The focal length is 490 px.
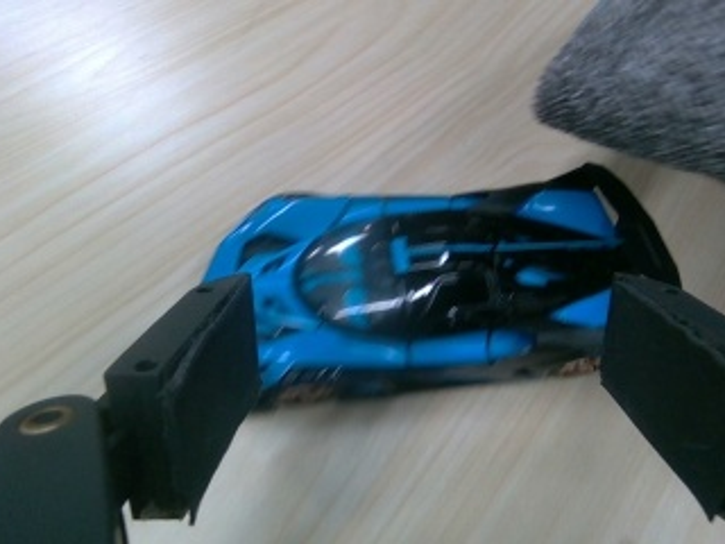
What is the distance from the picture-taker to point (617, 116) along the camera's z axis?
0.139 meters

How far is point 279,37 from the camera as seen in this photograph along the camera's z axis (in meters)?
0.242

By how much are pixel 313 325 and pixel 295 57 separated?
0.150 metres

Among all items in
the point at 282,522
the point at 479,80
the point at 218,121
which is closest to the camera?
the point at 282,522

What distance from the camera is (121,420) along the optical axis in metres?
0.070

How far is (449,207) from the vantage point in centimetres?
16.4

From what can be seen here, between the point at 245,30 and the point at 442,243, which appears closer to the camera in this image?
the point at 442,243

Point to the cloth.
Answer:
(719, 94)

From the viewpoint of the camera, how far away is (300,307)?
5.83 inches

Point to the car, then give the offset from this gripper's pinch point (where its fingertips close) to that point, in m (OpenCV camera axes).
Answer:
(411, 282), offset (0.001, -0.004, 0.034)

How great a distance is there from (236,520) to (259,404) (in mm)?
32

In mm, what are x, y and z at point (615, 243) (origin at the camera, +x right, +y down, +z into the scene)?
(85, -10, 161)

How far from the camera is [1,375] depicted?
0.154 metres

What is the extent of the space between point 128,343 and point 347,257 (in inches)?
3.03

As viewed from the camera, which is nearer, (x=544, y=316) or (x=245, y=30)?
(x=544, y=316)

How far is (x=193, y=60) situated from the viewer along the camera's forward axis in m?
0.229

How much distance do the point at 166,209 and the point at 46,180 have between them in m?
0.047

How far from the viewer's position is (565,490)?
0.489 feet

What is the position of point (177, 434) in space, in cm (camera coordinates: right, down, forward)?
(-2.6, 2.3, 7.0)
